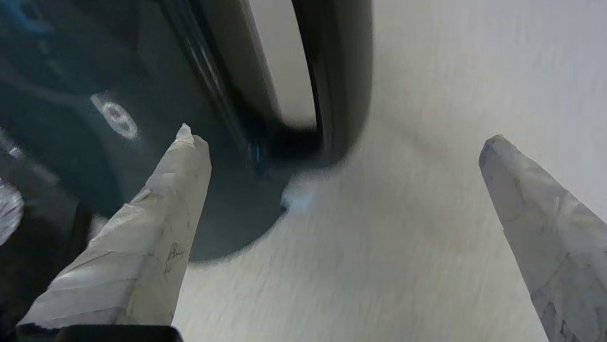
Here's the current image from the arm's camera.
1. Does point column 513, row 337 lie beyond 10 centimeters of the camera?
yes
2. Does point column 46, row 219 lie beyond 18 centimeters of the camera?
yes
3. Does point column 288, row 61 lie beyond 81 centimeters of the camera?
no
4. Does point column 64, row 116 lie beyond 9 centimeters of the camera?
yes
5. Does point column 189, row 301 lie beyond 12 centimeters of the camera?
yes
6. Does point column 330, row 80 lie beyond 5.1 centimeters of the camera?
yes
